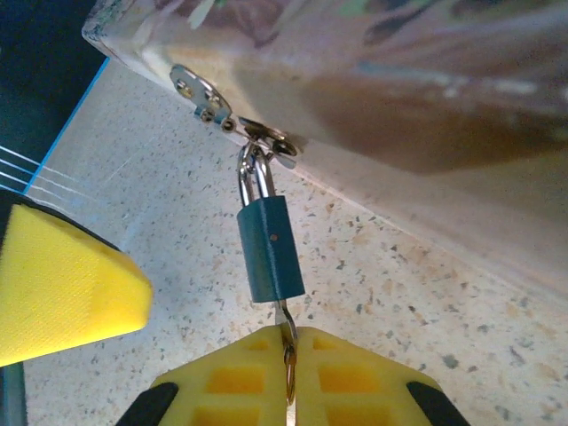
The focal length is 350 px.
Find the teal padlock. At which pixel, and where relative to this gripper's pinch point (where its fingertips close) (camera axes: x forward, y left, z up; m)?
(271,248), offset (-0.011, 0.005, 0.027)

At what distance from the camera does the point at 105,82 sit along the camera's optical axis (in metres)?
0.46

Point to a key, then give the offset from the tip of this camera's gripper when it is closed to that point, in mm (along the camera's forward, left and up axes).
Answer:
[285,318], offset (-4, 1, 9)

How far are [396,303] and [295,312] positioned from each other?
3.8 centimetres

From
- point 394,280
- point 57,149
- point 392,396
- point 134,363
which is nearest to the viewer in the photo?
point 392,396

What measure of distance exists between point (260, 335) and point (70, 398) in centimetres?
18.7

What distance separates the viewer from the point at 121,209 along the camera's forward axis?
26.3 cm

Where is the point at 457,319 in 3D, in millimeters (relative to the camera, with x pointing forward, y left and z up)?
(95, -48, -29)

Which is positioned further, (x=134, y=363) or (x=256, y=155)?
(x=134, y=363)

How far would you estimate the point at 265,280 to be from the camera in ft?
0.27

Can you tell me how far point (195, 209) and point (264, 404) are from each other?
153 mm

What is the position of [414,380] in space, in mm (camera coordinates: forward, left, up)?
(63, -24, -30)

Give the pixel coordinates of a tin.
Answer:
(399,80)

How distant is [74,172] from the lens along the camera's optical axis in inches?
15.14

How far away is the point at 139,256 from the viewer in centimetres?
21.7

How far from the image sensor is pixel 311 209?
0.14 metres

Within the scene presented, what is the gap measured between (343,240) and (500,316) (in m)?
0.06

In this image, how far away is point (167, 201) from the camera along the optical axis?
223 millimetres

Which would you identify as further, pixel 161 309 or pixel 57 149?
pixel 57 149

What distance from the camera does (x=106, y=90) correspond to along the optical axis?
0.43 m
